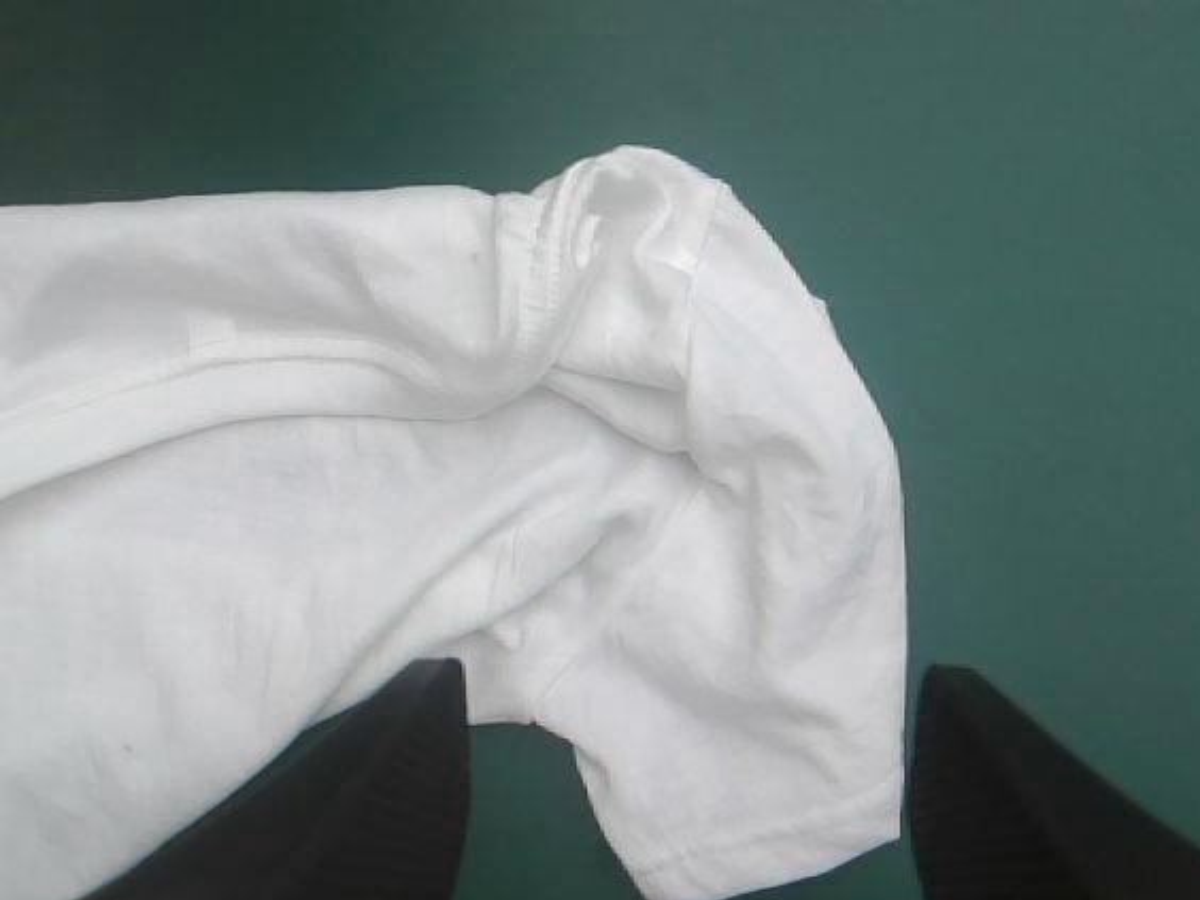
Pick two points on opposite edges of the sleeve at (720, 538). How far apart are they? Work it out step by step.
Actual span ≈ 20.5 cm
Edge pixels: (719, 899), (722, 184)
Apparent span = √((722 - 719)² + (899 - 184)²) = 715 px
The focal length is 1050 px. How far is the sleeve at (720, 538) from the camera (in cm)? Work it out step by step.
Depth = focal length · actual span / apparent span = 1050 · 20.5 / 715 = 30.1 cm
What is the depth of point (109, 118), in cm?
34.2
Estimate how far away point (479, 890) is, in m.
0.321
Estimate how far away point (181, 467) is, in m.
0.327
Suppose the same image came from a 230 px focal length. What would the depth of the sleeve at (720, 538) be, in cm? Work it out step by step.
Depth = focal length · actual span / apparent span = 230 · 20.5 / 715 = 6.6 cm
